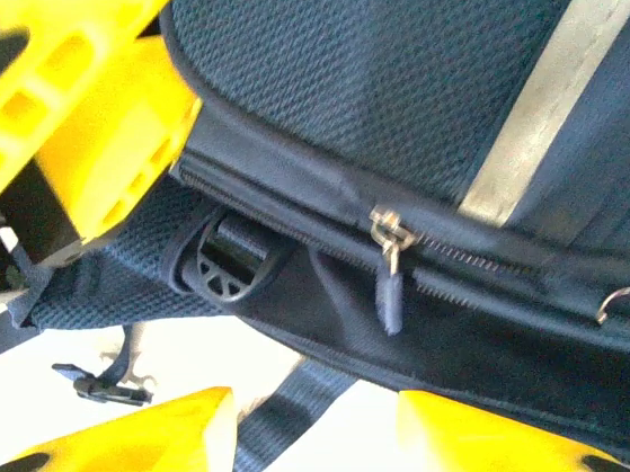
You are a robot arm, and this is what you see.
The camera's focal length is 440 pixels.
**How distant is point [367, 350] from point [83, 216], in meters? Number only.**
0.095

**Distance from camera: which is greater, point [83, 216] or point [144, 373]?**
point [144, 373]

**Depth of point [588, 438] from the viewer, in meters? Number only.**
0.117

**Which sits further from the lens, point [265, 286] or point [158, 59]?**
point [265, 286]

